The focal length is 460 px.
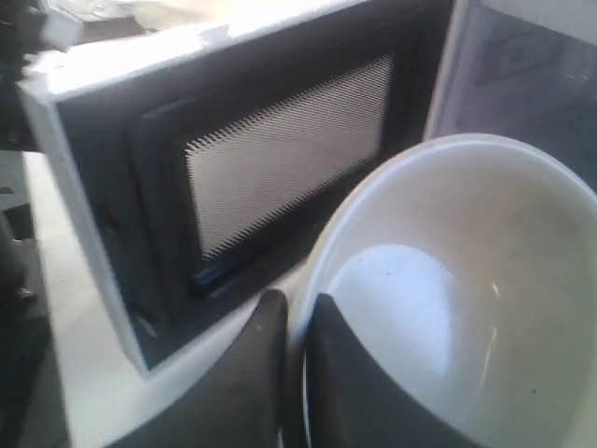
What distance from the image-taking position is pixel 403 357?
16.8 cm

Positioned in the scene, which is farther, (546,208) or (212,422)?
(546,208)

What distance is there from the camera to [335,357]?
86 mm

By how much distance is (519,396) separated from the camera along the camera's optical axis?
0.166 meters

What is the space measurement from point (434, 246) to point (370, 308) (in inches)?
1.40

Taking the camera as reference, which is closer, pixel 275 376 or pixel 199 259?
pixel 275 376

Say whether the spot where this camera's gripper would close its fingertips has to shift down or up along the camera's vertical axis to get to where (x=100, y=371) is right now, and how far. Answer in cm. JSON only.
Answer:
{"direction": "down", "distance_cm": 11.1}

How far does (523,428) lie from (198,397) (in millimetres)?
139

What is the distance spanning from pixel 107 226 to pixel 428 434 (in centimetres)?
24.9

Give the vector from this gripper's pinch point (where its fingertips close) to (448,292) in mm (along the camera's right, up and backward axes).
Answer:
(59, -2, -58)

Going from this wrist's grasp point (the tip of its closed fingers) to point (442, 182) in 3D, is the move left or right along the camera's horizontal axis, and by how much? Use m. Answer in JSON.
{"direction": "right", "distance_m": 0.051}

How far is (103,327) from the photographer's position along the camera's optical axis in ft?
1.419

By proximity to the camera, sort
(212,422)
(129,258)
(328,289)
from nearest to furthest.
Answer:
(212,422), (328,289), (129,258)

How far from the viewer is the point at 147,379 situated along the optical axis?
38.2 centimetres

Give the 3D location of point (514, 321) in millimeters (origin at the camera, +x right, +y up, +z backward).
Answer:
(83, -45, -177)

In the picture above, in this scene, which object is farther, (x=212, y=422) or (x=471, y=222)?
(x=471, y=222)

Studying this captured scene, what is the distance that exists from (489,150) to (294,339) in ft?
0.311

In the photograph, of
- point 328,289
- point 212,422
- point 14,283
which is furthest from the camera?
point 14,283

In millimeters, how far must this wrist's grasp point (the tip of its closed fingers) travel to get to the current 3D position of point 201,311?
280

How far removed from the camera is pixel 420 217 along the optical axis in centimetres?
16.9

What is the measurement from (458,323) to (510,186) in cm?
5.5

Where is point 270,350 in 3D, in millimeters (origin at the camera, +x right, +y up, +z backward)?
(-5, -28, -88)

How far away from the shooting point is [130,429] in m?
0.060

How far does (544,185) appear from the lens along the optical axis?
0.534 feet

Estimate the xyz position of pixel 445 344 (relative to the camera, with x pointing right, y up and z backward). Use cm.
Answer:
(5.6, -5.3, -17.4)

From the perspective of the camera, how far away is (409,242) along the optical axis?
17.3cm

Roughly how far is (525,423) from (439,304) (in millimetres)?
48
